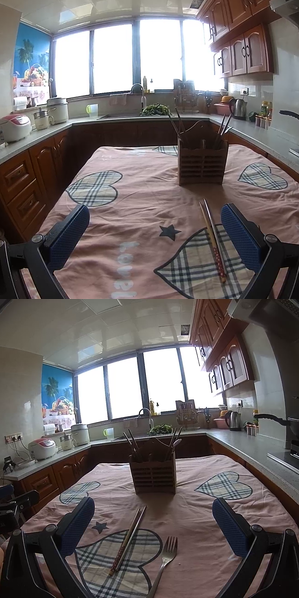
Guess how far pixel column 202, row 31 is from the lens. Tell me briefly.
169 centimeters, roughly.
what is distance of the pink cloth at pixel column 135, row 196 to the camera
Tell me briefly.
It's about 41 centimeters away.
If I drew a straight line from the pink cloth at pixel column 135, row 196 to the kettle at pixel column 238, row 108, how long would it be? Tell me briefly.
Straight line: 154 centimeters.
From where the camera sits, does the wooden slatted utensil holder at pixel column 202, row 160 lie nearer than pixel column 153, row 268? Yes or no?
no
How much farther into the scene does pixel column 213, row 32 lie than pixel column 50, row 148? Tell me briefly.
About 19 centimeters further away.
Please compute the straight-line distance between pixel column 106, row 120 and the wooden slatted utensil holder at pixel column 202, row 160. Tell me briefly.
127 centimeters
